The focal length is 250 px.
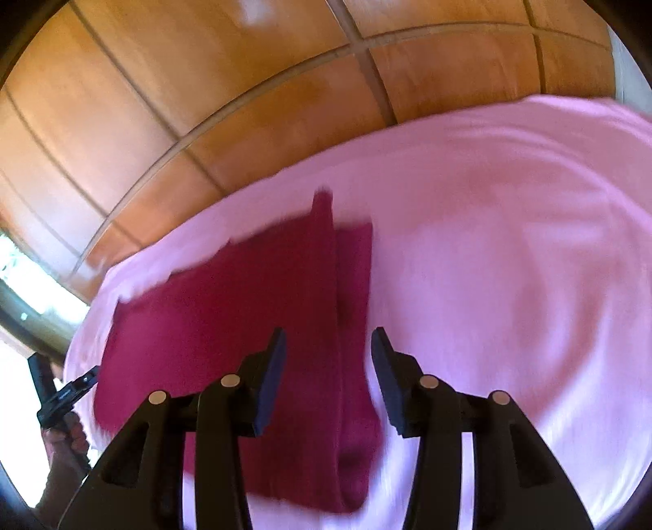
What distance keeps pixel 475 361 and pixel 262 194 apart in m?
0.418

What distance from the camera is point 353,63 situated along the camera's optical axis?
0.307 meters

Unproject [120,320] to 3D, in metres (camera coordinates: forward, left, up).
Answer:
(0.354, 0.386, -0.090)

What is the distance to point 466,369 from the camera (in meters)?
0.137

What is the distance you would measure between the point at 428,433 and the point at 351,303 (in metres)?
0.142

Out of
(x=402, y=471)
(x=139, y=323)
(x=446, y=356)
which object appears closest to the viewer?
(x=402, y=471)

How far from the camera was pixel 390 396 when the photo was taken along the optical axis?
84 millimetres

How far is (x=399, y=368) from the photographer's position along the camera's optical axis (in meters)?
0.087

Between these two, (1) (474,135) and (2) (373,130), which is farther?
(2) (373,130)

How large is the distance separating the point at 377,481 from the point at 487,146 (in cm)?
36.9

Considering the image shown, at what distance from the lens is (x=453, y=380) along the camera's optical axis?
0.137 metres

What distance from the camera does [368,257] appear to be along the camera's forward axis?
21.8 centimetres

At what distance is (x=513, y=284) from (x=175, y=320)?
13.78 inches

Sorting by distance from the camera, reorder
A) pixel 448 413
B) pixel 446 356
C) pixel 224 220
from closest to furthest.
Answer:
pixel 448 413 → pixel 446 356 → pixel 224 220

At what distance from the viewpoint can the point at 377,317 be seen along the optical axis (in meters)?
0.187

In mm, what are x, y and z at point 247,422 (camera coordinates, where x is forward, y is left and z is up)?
(65, 24, -46)

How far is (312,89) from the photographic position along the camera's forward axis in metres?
0.349

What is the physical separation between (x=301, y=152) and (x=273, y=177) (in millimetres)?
75

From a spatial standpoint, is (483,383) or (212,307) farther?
(212,307)

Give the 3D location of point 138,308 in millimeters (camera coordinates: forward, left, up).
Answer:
(338, 315, -60)

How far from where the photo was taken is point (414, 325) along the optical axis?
17.1cm

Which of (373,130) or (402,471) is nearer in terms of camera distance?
(402,471)

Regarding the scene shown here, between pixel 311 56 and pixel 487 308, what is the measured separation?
0.432m
